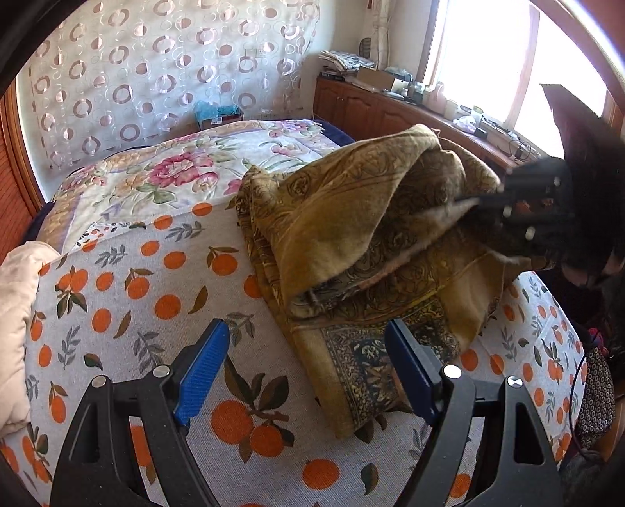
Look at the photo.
What is the depth value of the surface at (446, 332)?

13.5 centimeters

Is the surface at (233, 109) nearer to the camera than the surface at (444, 260), or the other way round?

the surface at (444, 260)

Relative to the camera, is the surface at (137, 96) nearer than the surface at (436, 310)?

nope

Distance from camera: which is greater, the surface at (447, 333) or the surface at (258, 463)?

the surface at (447, 333)

